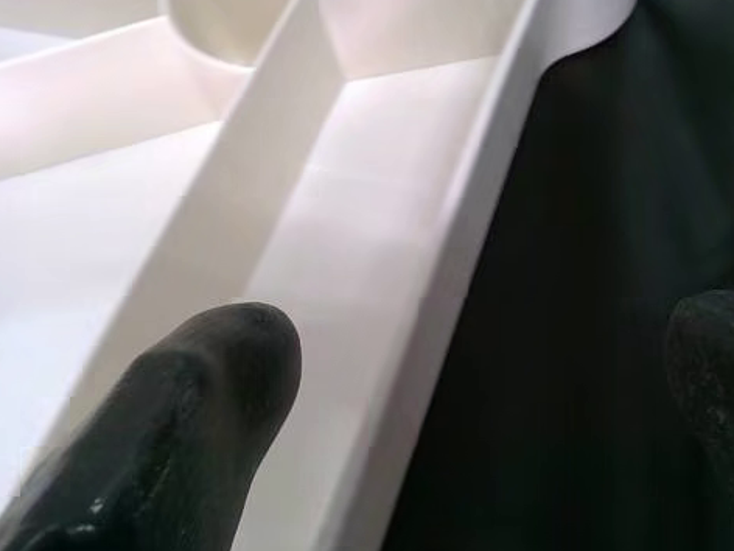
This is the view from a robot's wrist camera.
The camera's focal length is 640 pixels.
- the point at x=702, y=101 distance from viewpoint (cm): 15.2
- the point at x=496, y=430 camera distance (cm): 12.9
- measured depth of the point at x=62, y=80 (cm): 18.2
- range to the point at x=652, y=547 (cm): 11.2
